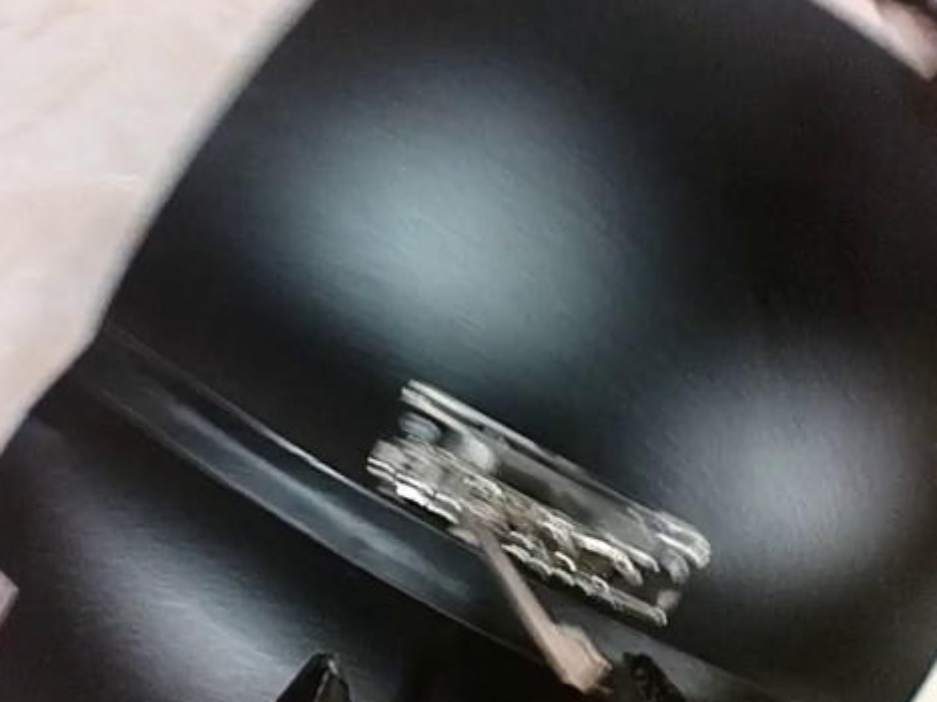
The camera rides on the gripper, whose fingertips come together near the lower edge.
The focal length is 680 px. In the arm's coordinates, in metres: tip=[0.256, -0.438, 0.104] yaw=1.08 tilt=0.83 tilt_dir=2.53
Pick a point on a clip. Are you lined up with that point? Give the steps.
Clip: pixel (534, 516)
Going straight down, the gripper lands at: (435, 645)
Gap right in the picture ≈ 0.030 m
Gap up in the picture ≈ 0.040 m
Picture right, in the arm's axes = (cos(yaw), sin(yaw)) = (cos(1.08), sin(1.08)) = (0.471, 0.882)
Picture up, in the arm's axes = (-sin(yaw), cos(yaw)) = (-0.882, 0.471)
Move = gap right × picture right + gap up × picture up = 0.030 × (0.471, 0.882) + 0.040 × (-0.882, 0.471) = (-0.021, 0.045) m
Goal = tip + move = (0.256, -0.438) + (-0.021, 0.045) = (0.235, -0.393) m
Distance to move = √((-0.021)² + 0.045²) = 0.050 m
Lined up (within 0.02 m)? 0.050 ≥ 0.02, so no
